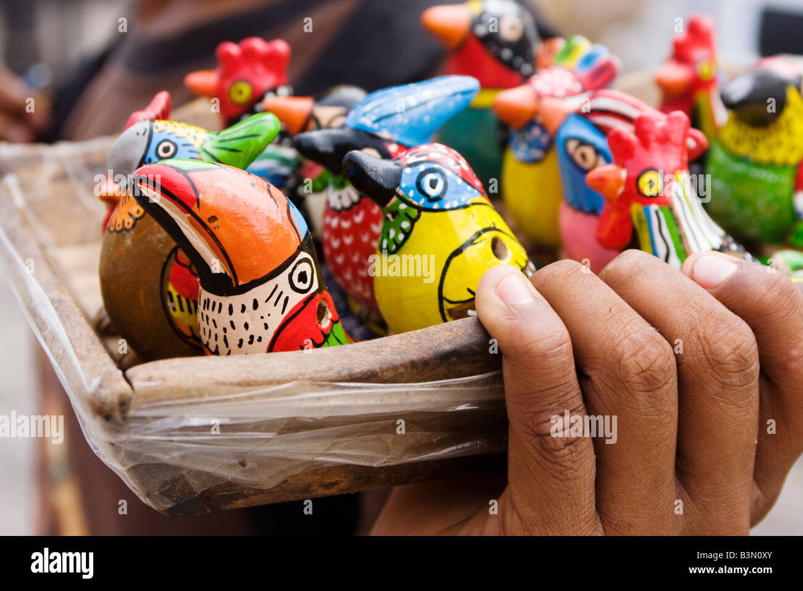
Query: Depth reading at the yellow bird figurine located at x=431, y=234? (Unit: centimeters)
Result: About 23.2 centimeters
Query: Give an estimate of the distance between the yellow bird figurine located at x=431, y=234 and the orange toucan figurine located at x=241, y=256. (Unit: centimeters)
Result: About 4.3 centimeters
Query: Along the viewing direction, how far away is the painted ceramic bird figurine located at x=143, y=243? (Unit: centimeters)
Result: About 23.6 centimeters
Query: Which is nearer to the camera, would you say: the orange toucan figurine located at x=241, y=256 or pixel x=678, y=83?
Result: The orange toucan figurine located at x=241, y=256
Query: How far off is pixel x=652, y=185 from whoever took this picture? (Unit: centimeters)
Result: About 24.4 centimeters
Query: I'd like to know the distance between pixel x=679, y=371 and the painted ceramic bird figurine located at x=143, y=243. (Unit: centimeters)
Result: About 11.8 centimeters
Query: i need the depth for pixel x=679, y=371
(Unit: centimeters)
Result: About 21.4 centimeters
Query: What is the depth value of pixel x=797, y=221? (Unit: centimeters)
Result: About 30.3 centimeters
